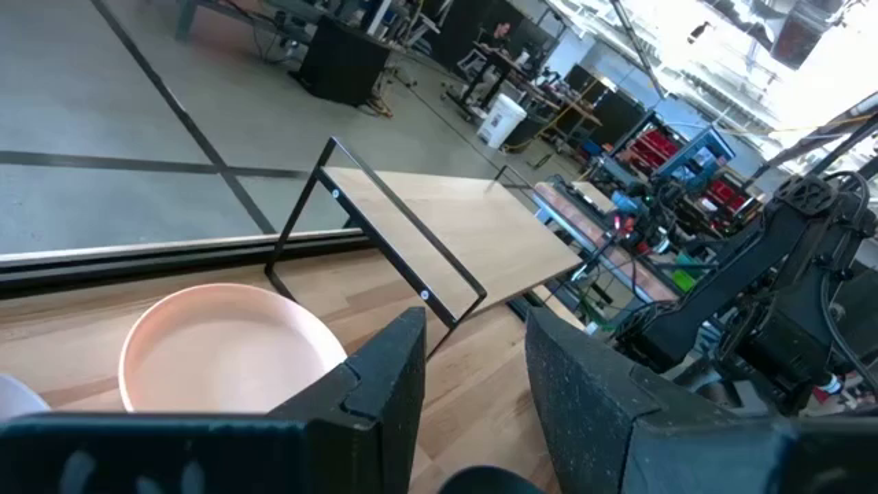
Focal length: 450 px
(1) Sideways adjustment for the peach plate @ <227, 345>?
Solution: 20.0 centimeters left.
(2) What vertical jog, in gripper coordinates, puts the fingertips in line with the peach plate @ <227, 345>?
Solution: 15.6 centimeters down.
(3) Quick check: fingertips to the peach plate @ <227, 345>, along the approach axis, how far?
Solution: 24.1 centimeters.
